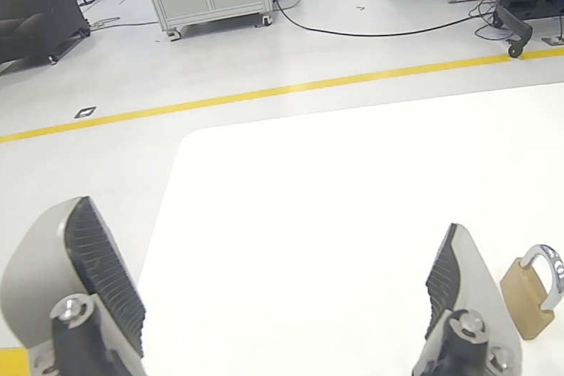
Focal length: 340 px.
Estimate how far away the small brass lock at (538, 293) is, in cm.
20.6
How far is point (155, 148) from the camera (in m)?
1.735
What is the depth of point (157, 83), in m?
2.306
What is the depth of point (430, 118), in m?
0.406
